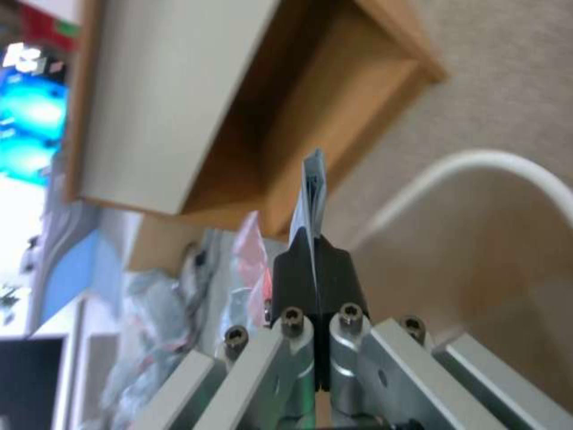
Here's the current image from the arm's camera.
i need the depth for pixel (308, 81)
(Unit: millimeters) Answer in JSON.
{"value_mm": 582}
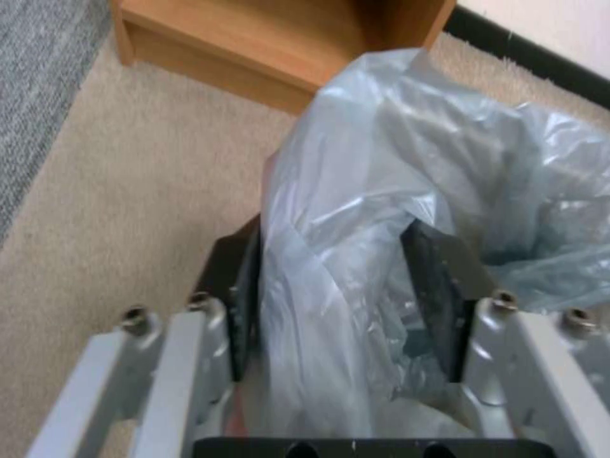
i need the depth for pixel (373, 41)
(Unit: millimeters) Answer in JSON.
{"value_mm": 504}
